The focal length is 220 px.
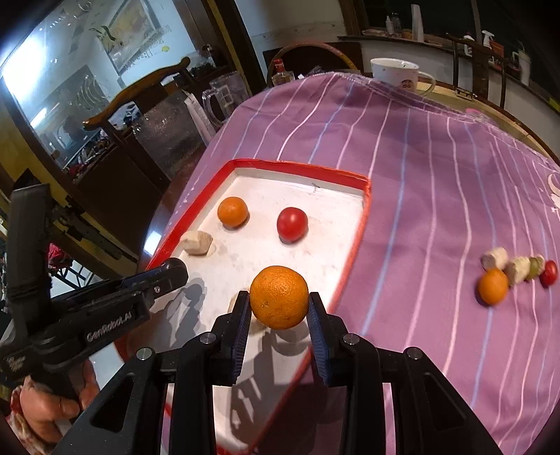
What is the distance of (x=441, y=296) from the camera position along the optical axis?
0.15 meters

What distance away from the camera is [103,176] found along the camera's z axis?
29.25 inches

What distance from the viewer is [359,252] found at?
196mm

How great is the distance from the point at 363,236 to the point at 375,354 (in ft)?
0.51

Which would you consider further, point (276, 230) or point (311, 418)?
point (276, 230)

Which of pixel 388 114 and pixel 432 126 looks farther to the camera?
pixel 388 114

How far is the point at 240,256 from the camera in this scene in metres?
0.23

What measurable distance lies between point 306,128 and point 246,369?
1.075 feet

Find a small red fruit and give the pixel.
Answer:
(548,273)

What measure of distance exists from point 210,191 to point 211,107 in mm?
281

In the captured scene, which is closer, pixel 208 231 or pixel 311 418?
pixel 311 418

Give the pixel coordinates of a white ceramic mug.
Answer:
(396, 72)

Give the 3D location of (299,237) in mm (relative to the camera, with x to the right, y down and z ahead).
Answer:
(24, -4, 223)

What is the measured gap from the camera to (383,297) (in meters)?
0.17

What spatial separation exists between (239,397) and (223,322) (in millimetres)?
114

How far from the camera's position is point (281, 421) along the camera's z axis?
0.427 ft

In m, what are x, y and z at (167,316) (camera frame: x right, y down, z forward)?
(-0.125, 0.086, 0.213)

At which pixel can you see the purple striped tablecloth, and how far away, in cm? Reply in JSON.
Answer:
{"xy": [438, 181], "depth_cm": 21.0}

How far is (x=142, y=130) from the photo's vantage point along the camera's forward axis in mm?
475

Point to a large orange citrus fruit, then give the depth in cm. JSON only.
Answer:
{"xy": [280, 297], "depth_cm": 10.4}

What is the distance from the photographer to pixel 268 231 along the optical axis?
23.8 cm
